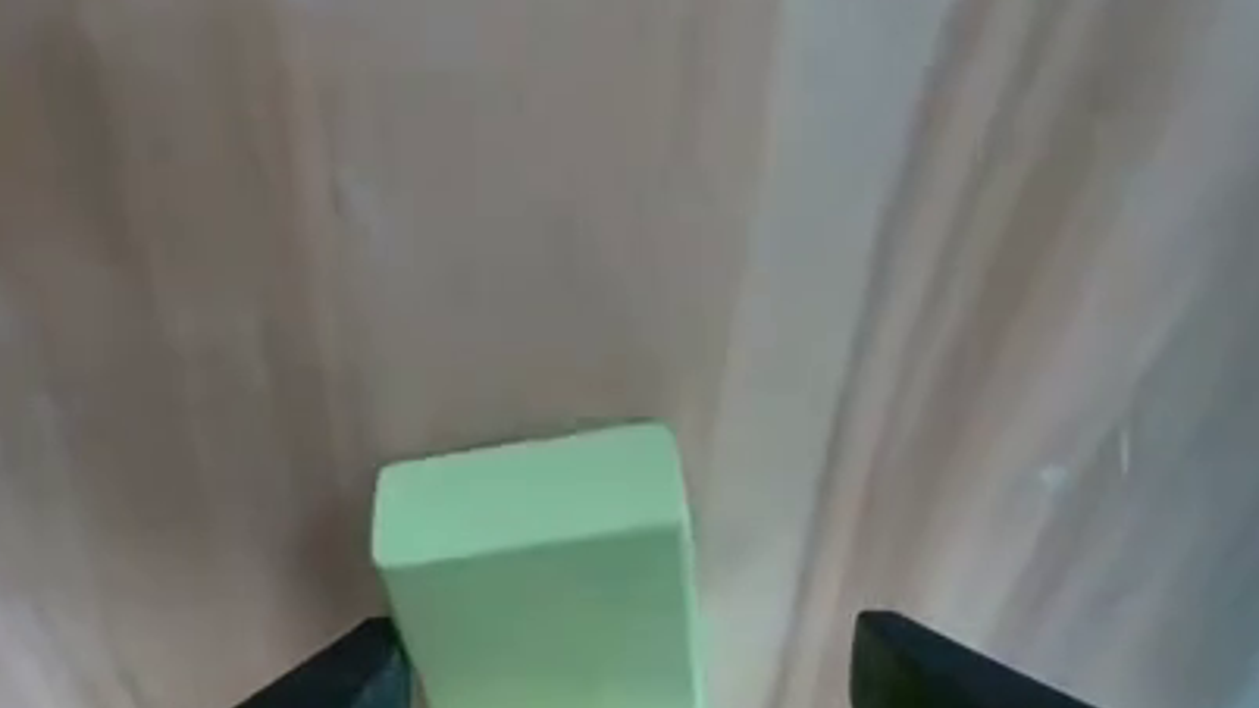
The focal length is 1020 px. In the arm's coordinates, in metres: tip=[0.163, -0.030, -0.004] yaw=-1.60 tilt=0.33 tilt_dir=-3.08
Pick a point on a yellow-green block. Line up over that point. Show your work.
Yellow-green block: at (549, 653)
Spot straight below the gripper: (645, 653)
Error right in the image ≈ -0.010 m
Error up in the image ≈ 0.005 m
Image right, in the arm's axes = (cos(yaw), sin(yaw)) = (cos(-1.60), sin(-1.60)) = (-0.029, -1.000)
Image up, in the arm's axes = (-sin(yaw), cos(yaw)) = (1.000, -0.029)
Move = error right × image right + error up × image up = -0.010 × (-0.029, -1.000) + 0.005 × (1.000, -0.029) = (0.005, 0.010) m
Goal = tip + move = (0.163, -0.030) + (0.005, 0.010) = (0.168, -0.020) m
Distance to move = √(0.005² + 0.010²) = 0.011 m
Lined up before moving (within 0.02 m)? 0.011 < 0.02, so yes
